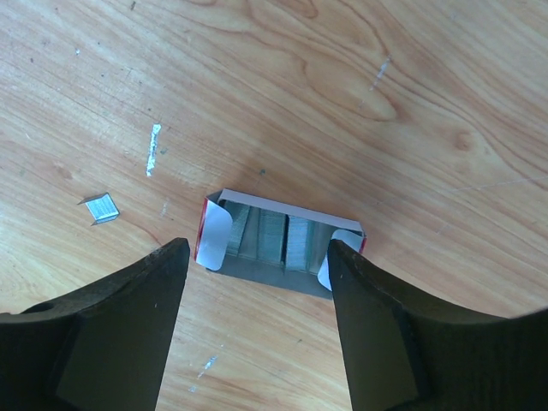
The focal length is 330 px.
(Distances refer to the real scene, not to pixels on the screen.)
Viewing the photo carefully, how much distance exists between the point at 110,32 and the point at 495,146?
166 millimetres

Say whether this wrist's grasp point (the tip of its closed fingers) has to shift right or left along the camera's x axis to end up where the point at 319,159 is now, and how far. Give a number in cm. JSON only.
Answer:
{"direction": "right", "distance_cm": 2.8}

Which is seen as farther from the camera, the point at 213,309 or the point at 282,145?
the point at 213,309

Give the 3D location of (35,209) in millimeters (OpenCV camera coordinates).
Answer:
(-122, 3, 170)

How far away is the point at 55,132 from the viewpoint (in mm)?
151

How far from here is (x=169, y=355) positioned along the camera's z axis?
0.215 metres

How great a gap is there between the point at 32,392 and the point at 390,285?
8.3cm

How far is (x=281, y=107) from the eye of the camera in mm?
140

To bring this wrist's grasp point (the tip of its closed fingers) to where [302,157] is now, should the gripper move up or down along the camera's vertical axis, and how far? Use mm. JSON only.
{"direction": "up", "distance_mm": 40}

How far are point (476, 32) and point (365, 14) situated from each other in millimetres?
42

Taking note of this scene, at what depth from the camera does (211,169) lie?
0.507ft

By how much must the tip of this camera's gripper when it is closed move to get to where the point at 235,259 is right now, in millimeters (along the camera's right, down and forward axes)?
(-12, 9, 19)

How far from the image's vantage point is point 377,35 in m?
0.126

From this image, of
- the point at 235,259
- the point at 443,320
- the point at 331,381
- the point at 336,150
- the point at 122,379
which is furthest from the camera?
the point at 331,381

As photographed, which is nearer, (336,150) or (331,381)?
(336,150)

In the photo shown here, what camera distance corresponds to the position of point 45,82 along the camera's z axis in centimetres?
14.1

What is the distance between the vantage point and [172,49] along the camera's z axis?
0.132 meters

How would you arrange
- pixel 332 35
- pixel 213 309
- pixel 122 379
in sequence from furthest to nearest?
1. pixel 213 309
2. pixel 332 35
3. pixel 122 379

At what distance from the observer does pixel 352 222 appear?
0.159 metres

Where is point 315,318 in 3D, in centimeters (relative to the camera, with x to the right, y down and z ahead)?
(2.6, 6.7, 19.3)

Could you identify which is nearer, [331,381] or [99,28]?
[99,28]

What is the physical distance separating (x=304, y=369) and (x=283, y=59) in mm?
184

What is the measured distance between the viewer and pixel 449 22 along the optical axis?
122 millimetres

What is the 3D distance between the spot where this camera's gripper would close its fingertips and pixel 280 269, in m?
0.027

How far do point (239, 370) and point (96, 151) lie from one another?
16.0 cm

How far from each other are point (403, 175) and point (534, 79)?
6.0 cm

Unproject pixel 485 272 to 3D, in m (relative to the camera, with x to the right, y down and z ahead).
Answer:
(0.112, 0.036, 0.172)
